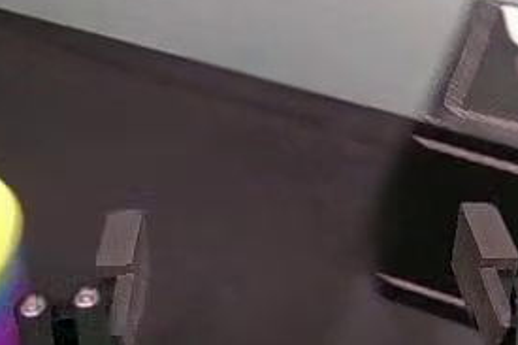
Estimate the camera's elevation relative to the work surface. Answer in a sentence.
The camera is at 246 mm.
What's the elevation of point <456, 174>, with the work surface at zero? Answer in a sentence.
It's 76 mm up.
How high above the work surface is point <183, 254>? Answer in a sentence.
Its height is 0 mm.
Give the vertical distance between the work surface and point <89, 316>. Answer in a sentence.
It's 131 mm up.
